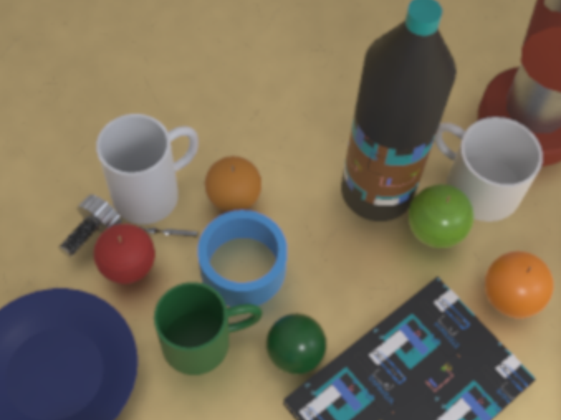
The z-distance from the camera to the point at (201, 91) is 105.0 cm.
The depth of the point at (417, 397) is 85.8 cm.
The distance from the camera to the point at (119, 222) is 93.4 cm.
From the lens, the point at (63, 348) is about 88.6 cm away.
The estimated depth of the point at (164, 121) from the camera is 102.8 cm.
